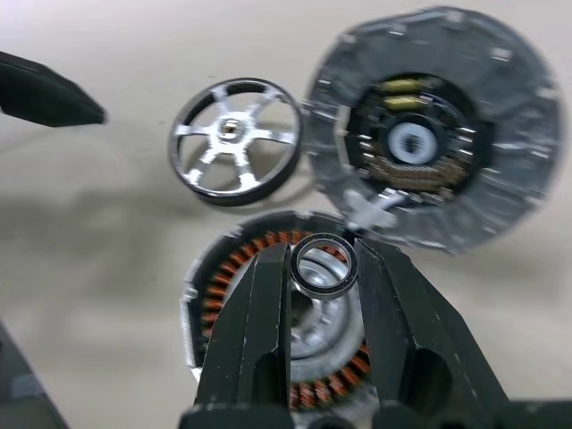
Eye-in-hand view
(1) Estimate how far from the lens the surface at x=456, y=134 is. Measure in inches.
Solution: 4.9
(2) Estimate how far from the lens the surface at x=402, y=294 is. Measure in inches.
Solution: 2.9
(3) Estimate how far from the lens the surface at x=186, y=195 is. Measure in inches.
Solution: 8.3
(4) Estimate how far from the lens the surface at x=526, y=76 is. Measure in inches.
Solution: 4.0
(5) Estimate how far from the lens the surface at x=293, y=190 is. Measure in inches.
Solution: 8.3
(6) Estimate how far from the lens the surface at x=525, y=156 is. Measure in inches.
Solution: 4.4
